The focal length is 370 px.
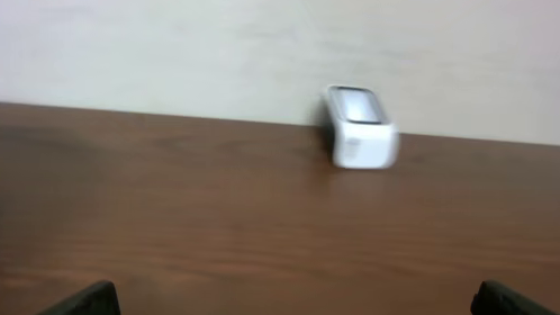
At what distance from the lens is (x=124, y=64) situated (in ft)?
1.826

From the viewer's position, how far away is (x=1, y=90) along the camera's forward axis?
1.795 feet

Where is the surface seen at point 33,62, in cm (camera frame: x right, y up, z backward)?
(-35.1, 13.5, -53.6)

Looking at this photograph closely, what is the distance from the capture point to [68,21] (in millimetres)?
519

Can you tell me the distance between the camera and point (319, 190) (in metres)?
0.463

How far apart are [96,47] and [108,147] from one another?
0.539 feet

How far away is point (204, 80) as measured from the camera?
58.8 cm

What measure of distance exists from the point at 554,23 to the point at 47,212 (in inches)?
32.59

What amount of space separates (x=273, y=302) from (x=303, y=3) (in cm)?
43.8

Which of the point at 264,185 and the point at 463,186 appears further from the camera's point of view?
the point at 463,186

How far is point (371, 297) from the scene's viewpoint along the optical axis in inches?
12.55

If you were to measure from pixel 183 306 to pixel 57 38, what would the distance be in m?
0.441

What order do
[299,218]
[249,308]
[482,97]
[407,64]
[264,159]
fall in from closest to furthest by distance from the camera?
[249,308]
[299,218]
[264,159]
[407,64]
[482,97]

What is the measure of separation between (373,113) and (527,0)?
14.09 inches

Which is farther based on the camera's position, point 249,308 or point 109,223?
point 109,223

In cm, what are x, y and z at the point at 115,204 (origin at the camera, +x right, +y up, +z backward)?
(-16.9, -4.8, -38.0)

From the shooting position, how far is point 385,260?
36.4 cm

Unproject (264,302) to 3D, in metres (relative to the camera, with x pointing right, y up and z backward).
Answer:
(-0.012, -0.120, -0.298)

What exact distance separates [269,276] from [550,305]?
0.913 ft

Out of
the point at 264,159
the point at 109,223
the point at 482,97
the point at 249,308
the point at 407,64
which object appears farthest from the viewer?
the point at 482,97

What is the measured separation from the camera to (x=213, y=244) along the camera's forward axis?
0.349 metres

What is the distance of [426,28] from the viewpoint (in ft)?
1.990
